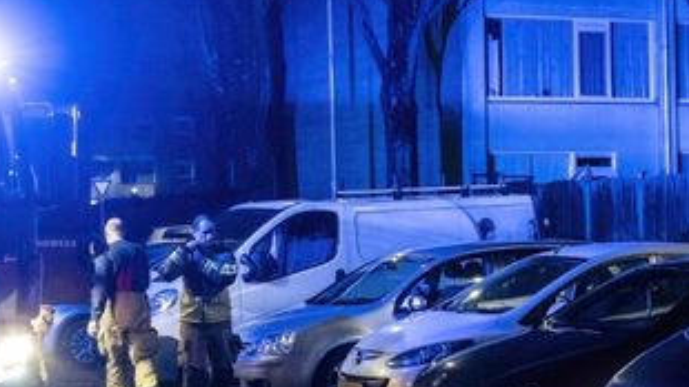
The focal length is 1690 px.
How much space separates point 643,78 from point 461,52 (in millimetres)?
4487

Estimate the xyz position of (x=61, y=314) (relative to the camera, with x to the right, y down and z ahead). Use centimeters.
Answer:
(-329, 142, 2031)

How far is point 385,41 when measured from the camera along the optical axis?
36545mm

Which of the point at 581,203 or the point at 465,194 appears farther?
the point at 581,203

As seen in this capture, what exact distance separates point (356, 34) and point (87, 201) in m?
24.6

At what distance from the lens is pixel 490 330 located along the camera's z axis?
1290cm

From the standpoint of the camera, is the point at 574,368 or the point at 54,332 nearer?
the point at 574,368

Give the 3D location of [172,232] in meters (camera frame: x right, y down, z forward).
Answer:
(-2.37, 0.54, 23.94)

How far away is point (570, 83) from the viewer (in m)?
37.3

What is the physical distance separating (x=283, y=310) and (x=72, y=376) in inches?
148

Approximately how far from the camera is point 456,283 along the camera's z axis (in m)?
16.2

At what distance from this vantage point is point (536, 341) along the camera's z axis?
1130 cm

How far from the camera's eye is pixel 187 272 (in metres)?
14.4

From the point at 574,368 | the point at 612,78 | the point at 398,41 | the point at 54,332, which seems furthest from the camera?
the point at 612,78

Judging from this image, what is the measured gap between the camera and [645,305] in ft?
38.4

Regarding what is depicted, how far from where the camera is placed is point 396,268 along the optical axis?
16.6 meters

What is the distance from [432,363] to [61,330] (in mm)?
8920

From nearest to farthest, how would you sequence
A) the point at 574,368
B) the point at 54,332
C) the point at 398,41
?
the point at 574,368 → the point at 54,332 → the point at 398,41

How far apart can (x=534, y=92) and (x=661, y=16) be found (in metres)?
3.57

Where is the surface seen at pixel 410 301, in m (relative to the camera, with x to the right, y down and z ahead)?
(0.60, 0.99, 15.53)

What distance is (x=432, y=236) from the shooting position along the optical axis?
19.9 meters

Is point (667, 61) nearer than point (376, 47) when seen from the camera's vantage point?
No

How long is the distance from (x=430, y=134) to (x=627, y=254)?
2311 cm
